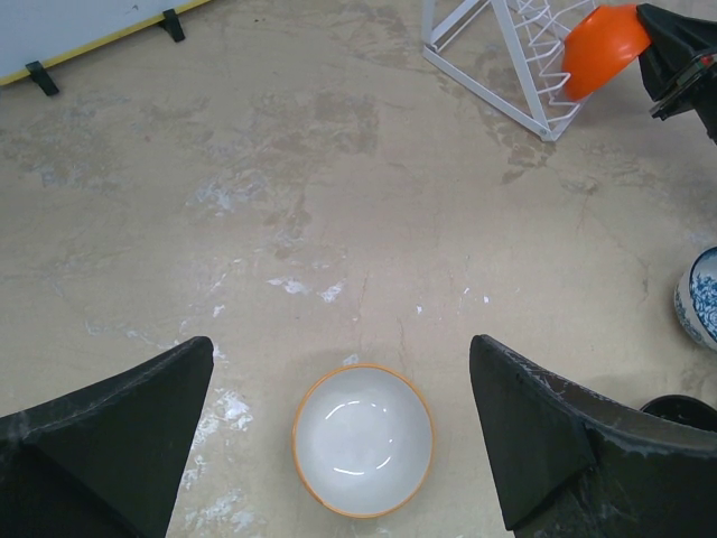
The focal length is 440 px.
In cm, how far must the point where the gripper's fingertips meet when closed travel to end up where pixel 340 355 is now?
26.4

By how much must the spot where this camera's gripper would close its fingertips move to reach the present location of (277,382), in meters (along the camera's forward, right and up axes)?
(0.243, -0.070, -0.074)

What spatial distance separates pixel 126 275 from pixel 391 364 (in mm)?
262

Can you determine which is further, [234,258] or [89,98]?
[89,98]

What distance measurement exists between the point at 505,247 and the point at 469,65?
24.5 cm

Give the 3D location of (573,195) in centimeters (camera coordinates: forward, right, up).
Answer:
(49.9, 24.1, 8.9)

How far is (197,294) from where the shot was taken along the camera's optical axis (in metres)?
0.407

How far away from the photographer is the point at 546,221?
0.483 m

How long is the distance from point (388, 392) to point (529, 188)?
28.7cm

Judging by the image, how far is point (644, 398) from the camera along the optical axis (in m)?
0.432

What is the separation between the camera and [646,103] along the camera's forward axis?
560 millimetres

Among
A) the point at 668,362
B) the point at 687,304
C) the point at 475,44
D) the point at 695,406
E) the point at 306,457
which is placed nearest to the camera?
the point at 306,457

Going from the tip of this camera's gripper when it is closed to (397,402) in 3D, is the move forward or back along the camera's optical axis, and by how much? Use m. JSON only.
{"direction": "forward", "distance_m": 0.220}

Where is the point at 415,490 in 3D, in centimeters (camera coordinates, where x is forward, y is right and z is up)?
(33.0, 3.9, -16.5)

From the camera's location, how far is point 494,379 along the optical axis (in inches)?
4.72

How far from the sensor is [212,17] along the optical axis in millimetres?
513

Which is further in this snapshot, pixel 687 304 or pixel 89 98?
pixel 89 98

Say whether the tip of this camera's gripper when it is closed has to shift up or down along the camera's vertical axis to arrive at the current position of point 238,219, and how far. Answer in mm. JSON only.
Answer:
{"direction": "up", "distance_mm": 79}

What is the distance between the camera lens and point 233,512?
0.353m

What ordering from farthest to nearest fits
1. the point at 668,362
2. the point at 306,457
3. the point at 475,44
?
the point at 475,44 → the point at 668,362 → the point at 306,457

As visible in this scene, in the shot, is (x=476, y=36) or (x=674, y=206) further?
(x=476, y=36)

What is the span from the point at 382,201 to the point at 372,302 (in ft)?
0.366

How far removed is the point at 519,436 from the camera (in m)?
0.101

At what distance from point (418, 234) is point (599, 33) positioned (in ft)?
0.889

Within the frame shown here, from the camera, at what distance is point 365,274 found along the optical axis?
43.5cm

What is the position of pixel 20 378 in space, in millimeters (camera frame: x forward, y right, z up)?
(365, -291, -89)

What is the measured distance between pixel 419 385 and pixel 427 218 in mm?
173
